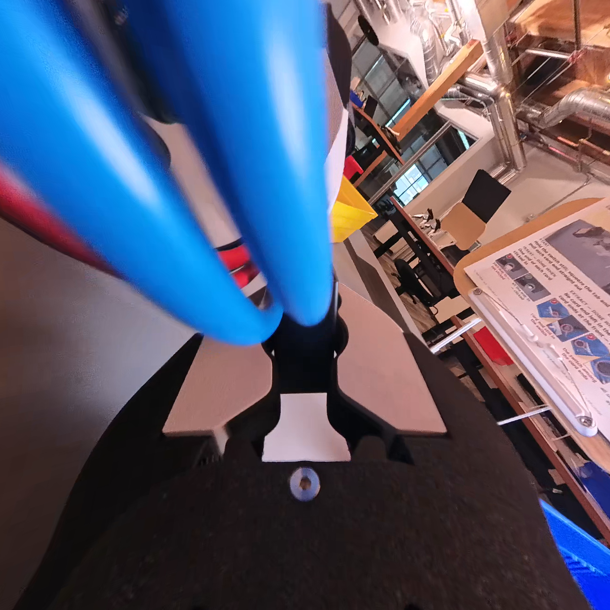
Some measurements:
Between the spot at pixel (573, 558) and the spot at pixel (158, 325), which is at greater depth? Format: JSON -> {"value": "spot at pixel (573, 558)"}
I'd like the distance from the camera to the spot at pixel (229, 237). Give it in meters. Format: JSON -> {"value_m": 0.099}
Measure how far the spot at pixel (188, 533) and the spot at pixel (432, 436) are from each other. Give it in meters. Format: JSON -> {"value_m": 0.054}
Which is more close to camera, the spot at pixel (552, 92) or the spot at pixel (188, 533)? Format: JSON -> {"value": "spot at pixel (188, 533)"}
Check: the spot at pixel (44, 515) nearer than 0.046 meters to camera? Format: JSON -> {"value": false}
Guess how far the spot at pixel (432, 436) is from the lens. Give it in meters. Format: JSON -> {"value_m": 0.062}
